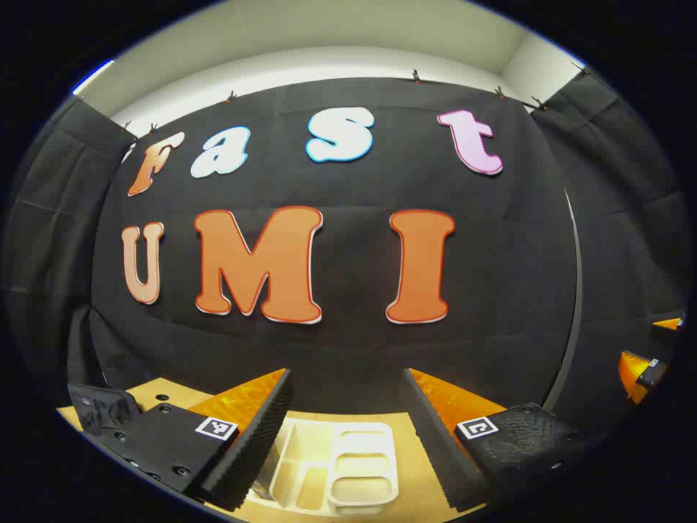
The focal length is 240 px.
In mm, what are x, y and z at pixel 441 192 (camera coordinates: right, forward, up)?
(249, 559, 208)

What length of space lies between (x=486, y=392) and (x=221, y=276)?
0.89m

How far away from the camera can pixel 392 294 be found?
550mm

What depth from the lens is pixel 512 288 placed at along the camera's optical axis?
531 millimetres

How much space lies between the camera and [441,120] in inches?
22.38

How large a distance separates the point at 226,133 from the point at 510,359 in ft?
4.07

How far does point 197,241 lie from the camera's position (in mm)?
582

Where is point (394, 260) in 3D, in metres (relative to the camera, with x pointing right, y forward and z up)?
(0.112, 0.554, 0.003)

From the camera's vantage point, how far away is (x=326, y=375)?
0.56 meters

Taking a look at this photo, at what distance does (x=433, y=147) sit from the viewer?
568 mm

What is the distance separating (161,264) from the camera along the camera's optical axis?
581 millimetres

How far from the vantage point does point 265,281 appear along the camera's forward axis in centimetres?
56.9

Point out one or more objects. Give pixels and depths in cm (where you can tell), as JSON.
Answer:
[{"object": "cream bookshelf", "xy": [331, 465]}, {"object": "light wooden table", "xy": [171, 396], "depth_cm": 52.2}]

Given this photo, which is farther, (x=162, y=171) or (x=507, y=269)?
(x=162, y=171)

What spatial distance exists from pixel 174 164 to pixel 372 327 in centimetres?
94.0

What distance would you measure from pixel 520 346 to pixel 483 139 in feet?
2.42
